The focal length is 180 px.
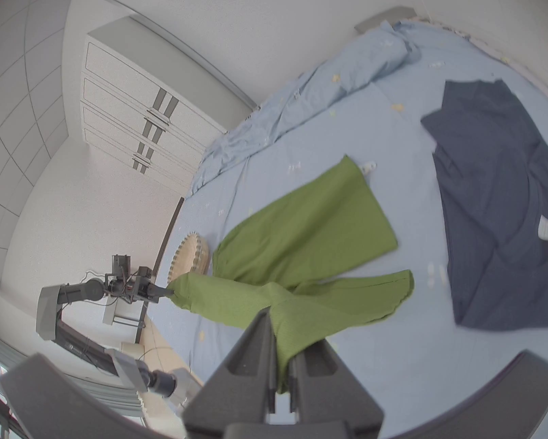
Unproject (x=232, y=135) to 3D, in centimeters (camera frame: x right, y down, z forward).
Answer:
(-26.8, -53.2, 104.2)

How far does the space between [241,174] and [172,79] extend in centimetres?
111.5

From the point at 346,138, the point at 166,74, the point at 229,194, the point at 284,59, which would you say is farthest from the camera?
the point at 284,59

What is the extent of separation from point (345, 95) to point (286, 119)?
243 mm

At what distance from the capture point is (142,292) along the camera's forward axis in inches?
14.82

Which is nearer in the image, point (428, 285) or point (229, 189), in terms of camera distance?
point (428, 285)

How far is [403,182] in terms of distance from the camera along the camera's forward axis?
27.5 cm

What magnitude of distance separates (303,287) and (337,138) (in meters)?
0.395

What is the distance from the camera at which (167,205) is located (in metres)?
3.319

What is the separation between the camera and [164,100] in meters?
1.111

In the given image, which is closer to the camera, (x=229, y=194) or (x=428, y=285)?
(x=428, y=285)

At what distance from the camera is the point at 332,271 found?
0.960 feet

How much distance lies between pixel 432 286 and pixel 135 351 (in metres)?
3.800

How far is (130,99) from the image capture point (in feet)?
3.494

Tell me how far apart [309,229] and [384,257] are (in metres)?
0.151

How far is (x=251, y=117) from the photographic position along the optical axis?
3.467 ft

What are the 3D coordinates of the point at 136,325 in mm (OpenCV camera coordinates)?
(-2598, 1996, 2478)

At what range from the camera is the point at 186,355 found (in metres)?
0.495

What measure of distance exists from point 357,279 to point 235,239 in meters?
0.380

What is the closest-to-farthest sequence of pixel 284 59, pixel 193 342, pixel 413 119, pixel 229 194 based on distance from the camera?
pixel 413 119, pixel 193 342, pixel 229 194, pixel 284 59

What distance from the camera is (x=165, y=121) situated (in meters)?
1.301

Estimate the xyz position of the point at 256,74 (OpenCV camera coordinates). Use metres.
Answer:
(-0.159, -1.306, 1.314)

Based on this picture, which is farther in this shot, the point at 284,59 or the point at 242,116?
the point at 242,116
